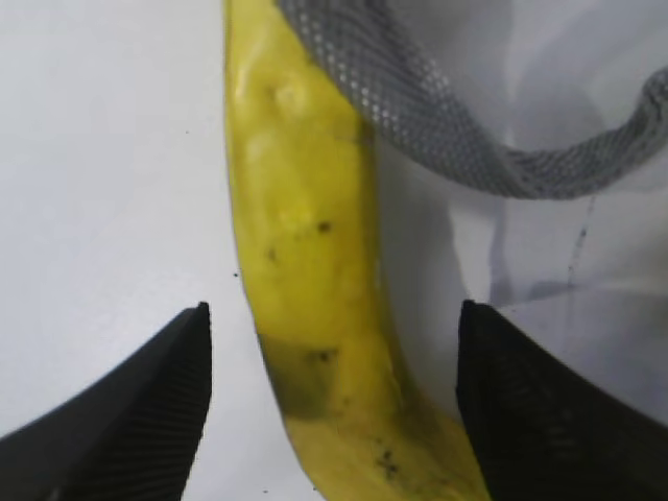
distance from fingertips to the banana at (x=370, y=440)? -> 24 millimetres
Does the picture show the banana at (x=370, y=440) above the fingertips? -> no
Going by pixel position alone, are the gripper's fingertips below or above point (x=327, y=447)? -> above
